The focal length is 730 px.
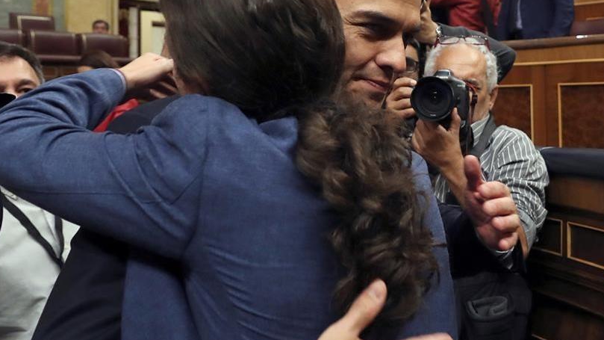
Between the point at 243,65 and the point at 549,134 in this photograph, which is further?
the point at 549,134

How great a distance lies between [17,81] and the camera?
4.61 feet

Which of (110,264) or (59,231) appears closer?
(110,264)

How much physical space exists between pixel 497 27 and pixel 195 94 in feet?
10.4

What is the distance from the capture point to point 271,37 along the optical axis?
58 centimetres

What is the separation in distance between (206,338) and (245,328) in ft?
0.11

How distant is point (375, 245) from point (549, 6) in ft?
10.3

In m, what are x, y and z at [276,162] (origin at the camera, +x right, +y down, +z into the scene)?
(-0.02, -0.01, 0.57)

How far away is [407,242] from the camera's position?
0.57 metres

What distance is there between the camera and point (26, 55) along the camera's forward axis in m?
1.46

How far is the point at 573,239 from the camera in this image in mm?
1527

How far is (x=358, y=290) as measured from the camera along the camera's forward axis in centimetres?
57

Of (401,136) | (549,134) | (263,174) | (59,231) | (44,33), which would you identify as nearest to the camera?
(263,174)

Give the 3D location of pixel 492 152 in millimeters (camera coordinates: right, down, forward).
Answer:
(368, -35, 1384)

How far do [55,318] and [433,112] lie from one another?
62 centimetres

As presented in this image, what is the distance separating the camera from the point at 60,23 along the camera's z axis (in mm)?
7394

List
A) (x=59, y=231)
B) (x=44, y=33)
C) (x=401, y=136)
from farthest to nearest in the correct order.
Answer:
1. (x=44, y=33)
2. (x=59, y=231)
3. (x=401, y=136)

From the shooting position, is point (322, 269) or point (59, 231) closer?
point (322, 269)

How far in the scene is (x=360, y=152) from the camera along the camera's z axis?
55 centimetres

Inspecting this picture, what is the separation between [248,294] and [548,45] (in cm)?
278

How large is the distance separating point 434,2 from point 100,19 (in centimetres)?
519

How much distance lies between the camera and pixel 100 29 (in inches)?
275

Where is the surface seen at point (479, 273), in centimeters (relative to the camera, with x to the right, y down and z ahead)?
(29, 17, 118)
